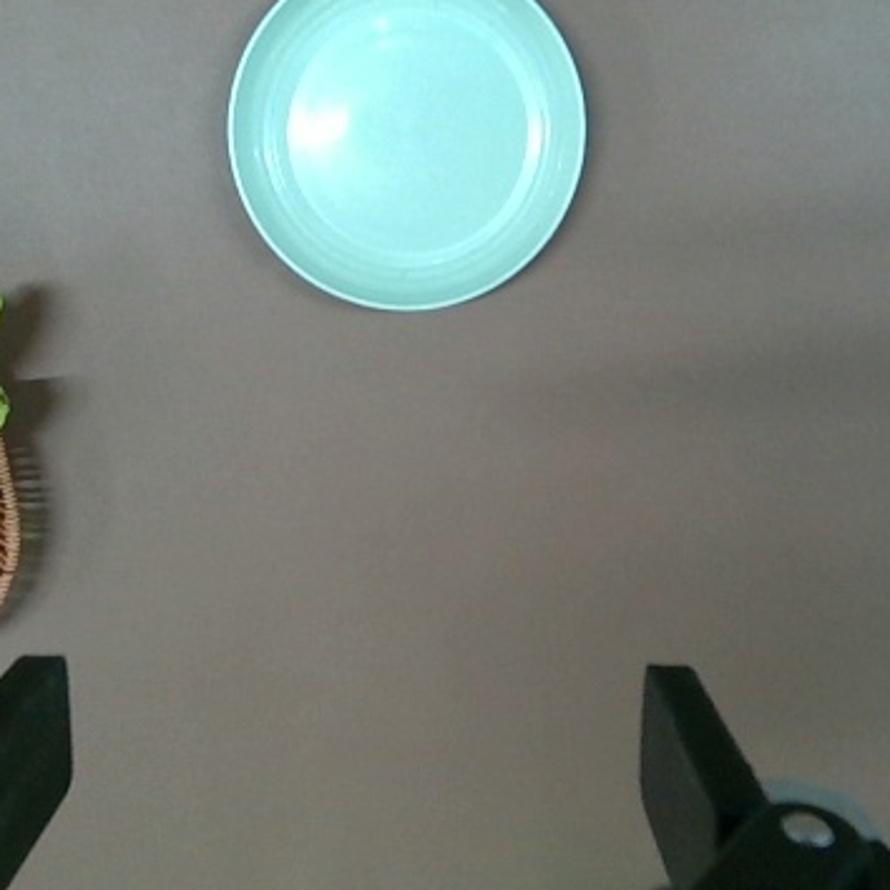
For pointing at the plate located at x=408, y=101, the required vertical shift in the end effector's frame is up.
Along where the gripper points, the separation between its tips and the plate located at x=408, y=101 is 40.9 cm.
